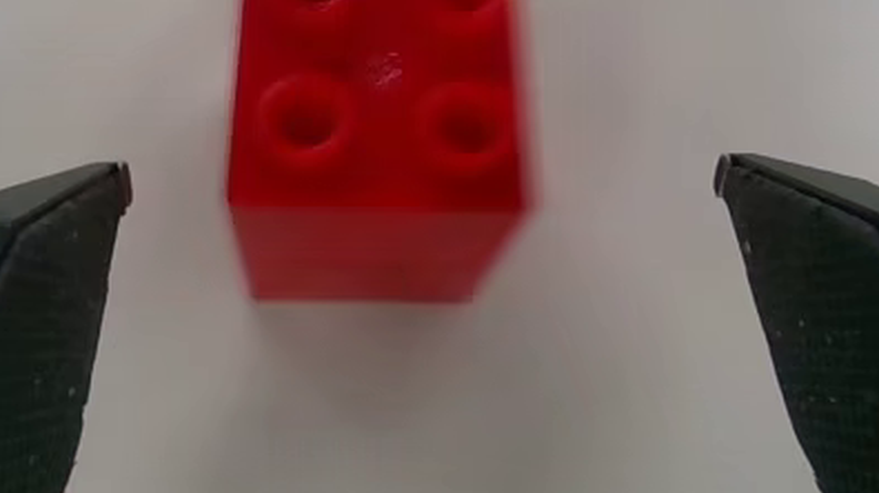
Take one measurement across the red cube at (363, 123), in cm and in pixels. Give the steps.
True size ≈ 3.3 cm
Edges: (233, 121), (523, 127)
Size in pixels = √((523 - 233)² + (127 - 121)²) = 290 px
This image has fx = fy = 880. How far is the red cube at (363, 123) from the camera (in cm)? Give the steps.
Depth = focal length × true size / size in pixels = 880 × 3.3 / 290 = 10.0 cm
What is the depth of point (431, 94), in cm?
10.2
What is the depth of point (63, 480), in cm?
8.2
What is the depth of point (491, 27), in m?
0.108
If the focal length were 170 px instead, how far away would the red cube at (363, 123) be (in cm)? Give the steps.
Depth = focal length × true size / size in pixels = 170 × 3.3 / 290 = 1.9 cm
